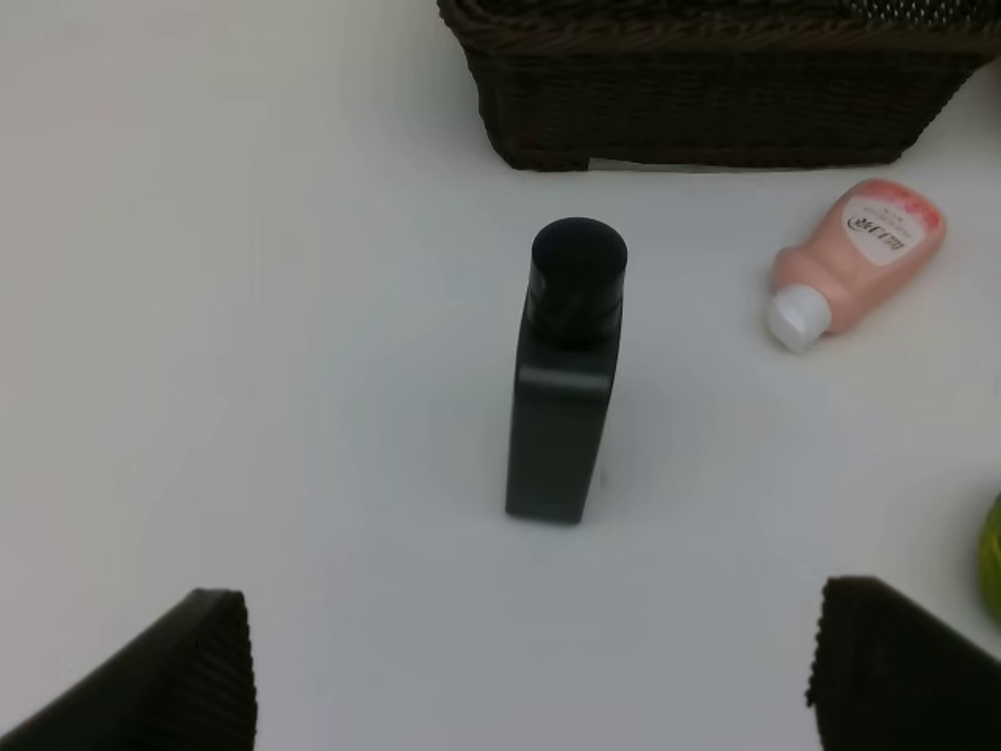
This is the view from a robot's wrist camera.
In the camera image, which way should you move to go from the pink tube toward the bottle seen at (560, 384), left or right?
Left
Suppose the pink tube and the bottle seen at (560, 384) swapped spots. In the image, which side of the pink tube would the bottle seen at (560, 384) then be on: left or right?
Right
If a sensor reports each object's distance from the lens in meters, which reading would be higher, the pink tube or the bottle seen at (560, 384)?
The pink tube
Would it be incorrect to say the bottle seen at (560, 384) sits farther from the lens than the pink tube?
Yes
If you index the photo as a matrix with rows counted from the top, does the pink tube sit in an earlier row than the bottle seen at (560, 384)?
Yes
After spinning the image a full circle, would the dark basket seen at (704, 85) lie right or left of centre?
Right
